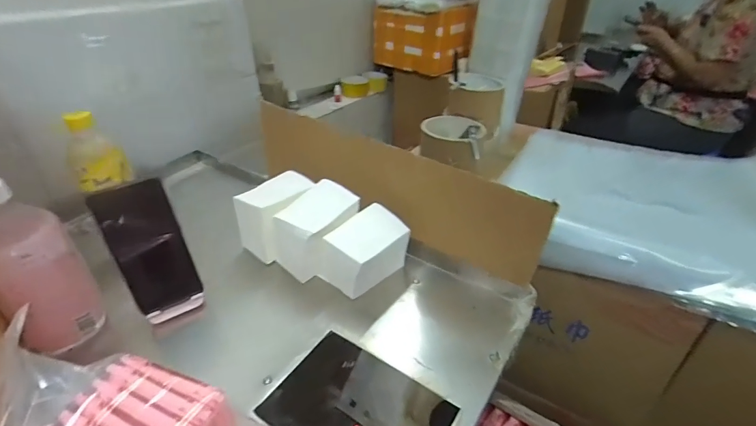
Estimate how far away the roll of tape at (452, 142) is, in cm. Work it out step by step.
Edges: (420, 132), (486, 132)
True size across the line of sight ~ 10.7 cm
Size in pixels = 486 - 420 = 66 px
Focal length ~ 390 px
Depth = focal length * true size / size in pixels = 390 * 10.7 / 66 = 63.2 cm
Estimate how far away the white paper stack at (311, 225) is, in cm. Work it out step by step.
Edges: (336, 182), (281, 267)
True size across the line of sight ~ 14.3 cm
Size in pixels = sqrt((336 - 281)**2 + (267 - 182)**2) = 101 px
Depth = focal length * true size / size in pixels = 390 * 14.3 / 101 = 55.2 cm
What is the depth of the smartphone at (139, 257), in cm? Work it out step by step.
Edges: (120, 186), (172, 309)
True size across the line of sight ~ 16.2 cm
Size in pixels = sqrt((172 - 120)**2 + (309 - 186)**2) = 134 px
Depth = focal length * true size / size in pixels = 390 * 16.2 / 134 = 47.1 cm
